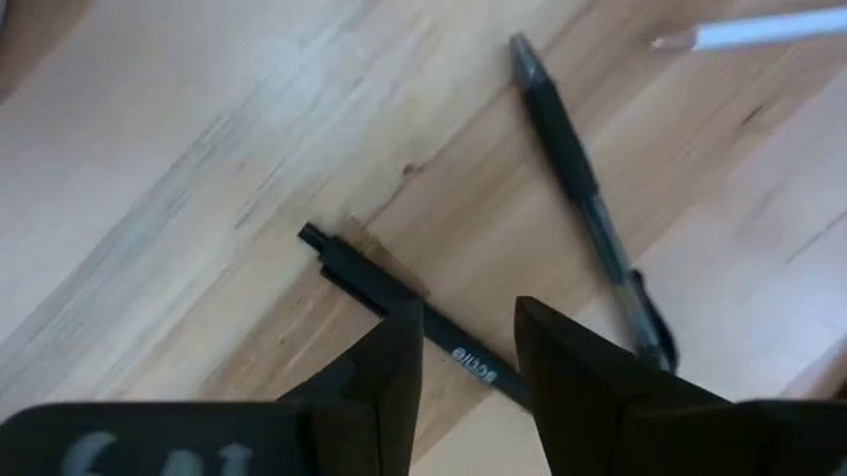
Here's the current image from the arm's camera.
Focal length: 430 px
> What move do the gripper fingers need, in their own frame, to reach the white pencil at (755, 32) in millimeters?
right 95, then up 72, then forward 56
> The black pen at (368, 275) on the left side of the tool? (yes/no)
yes
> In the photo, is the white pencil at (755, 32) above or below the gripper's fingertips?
above
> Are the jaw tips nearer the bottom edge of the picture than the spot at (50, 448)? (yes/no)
no
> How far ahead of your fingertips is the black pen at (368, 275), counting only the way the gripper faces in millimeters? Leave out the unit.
31
